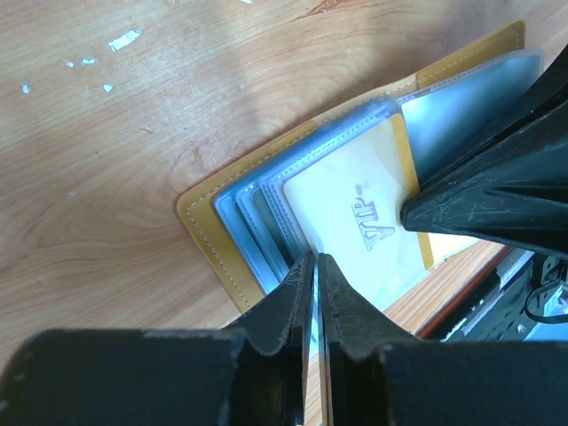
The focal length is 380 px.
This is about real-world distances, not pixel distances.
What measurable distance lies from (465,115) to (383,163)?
0.046 m

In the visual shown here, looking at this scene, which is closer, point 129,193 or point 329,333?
point 329,333

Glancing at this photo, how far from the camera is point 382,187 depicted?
0.154m

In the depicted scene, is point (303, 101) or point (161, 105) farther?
point (303, 101)

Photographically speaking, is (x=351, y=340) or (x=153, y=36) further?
(x=153, y=36)

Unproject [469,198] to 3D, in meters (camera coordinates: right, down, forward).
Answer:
(0.073, -0.006, 0.145)

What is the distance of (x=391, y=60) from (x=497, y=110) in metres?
0.055

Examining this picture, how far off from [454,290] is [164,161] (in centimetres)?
21.5

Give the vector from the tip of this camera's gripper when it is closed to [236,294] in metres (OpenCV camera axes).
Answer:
(-0.030, 0.012, 0.001)

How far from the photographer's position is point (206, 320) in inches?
5.92

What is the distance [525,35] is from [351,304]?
206 millimetres

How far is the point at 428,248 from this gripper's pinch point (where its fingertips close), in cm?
6.3

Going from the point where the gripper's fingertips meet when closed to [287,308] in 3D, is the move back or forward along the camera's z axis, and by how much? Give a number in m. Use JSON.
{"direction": "back", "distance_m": 0.058}

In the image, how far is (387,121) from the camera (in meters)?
0.145

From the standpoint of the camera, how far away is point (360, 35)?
14.6 centimetres

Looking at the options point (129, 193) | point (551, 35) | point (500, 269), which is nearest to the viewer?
point (129, 193)

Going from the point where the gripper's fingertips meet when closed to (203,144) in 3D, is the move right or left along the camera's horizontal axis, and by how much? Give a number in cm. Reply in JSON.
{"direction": "left", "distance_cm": 3.8}

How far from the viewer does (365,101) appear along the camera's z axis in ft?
0.491

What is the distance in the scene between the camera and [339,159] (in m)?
0.141

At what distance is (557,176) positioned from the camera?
0.133 metres

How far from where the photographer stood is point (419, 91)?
15.2cm

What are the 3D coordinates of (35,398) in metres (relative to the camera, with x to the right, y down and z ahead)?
(-0.020, 0.015, 0.032)

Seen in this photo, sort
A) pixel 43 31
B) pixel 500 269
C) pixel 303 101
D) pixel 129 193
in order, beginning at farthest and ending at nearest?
pixel 500 269
pixel 303 101
pixel 129 193
pixel 43 31

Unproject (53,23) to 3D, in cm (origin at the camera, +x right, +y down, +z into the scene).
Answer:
(-5.5, -4.6, 9.7)

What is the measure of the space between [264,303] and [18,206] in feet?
0.229

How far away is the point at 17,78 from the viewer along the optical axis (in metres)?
0.097
